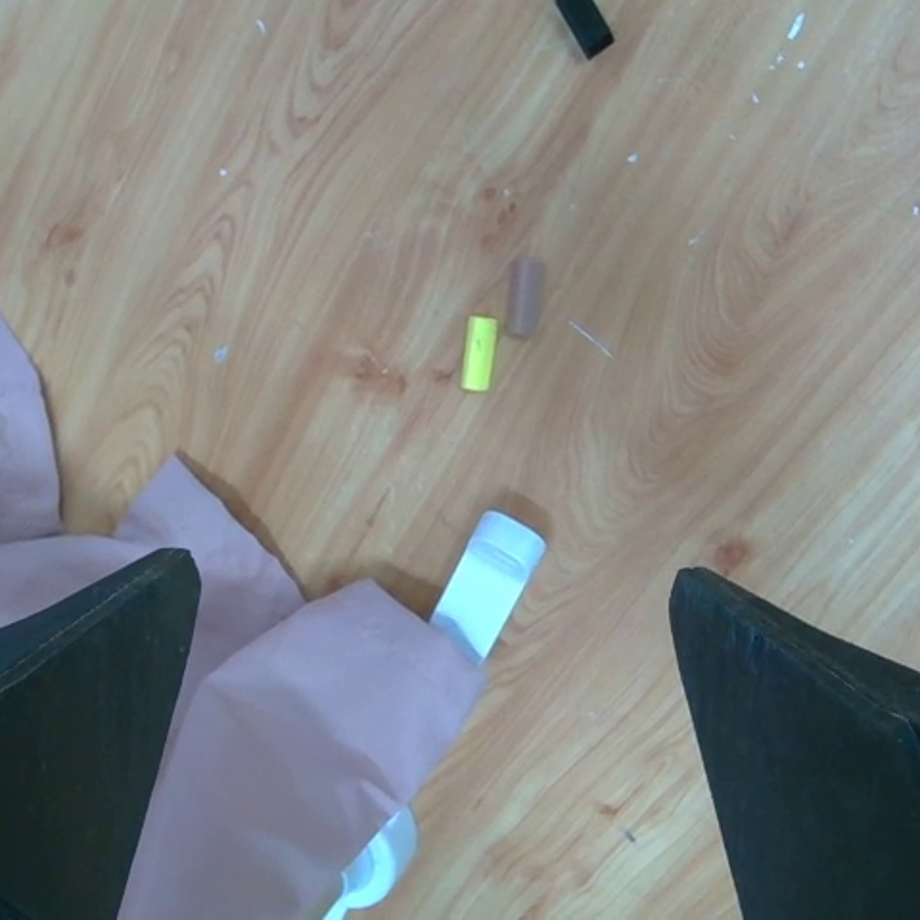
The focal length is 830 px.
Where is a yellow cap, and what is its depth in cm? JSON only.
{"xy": [482, 324], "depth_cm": 34.3}
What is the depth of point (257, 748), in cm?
33.0
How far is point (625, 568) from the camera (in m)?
0.349
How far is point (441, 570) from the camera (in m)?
0.376
